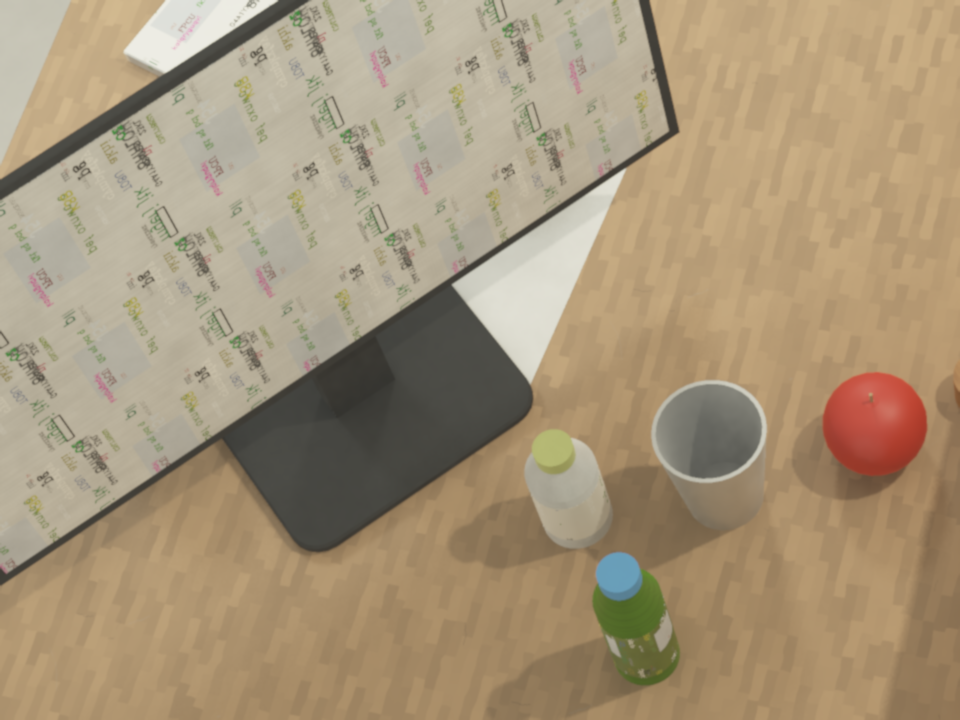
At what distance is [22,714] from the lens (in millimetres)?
1979

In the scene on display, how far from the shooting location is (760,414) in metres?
1.863

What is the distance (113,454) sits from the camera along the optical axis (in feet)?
6.197

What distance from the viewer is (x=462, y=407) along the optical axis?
2.024 m

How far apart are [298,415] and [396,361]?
0.088m

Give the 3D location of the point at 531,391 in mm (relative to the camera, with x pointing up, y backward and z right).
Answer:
(-24, -2021, 40)

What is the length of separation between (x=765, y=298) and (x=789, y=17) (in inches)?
10.61

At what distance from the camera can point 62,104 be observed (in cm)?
226.2

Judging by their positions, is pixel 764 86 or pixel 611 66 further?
pixel 764 86

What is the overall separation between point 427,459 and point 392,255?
18.4cm

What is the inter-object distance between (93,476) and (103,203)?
28.2 centimetres

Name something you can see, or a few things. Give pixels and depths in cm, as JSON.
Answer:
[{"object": "bottle", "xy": [568, 490], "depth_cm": 188.5}]

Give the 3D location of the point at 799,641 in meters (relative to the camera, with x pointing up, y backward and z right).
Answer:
(-0.204, -1.885, 0.231)

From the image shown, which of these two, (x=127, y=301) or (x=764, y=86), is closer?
(x=127, y=301)

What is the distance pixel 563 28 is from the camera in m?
1.830

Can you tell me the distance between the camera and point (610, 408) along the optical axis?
6.594 ft

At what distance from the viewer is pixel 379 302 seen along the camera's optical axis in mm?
1942
